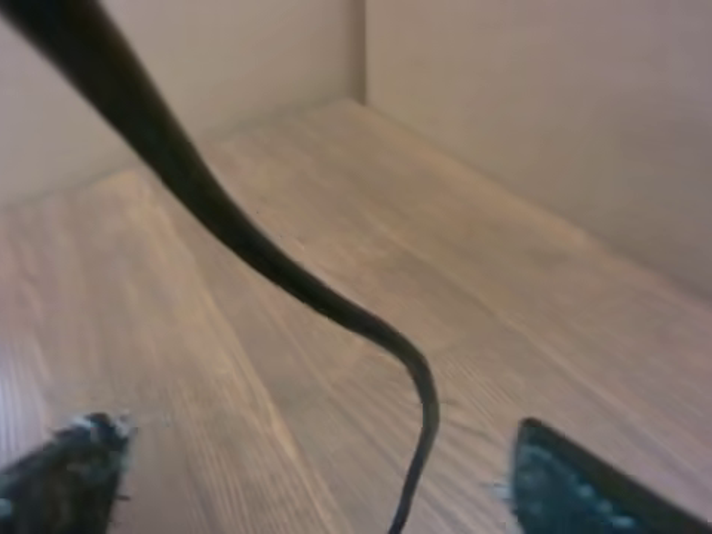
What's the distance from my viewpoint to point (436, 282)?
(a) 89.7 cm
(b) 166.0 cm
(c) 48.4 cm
(c)
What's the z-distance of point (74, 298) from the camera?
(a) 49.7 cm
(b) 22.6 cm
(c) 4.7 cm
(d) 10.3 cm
(a)
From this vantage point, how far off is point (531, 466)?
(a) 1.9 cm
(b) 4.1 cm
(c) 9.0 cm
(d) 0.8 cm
(c)
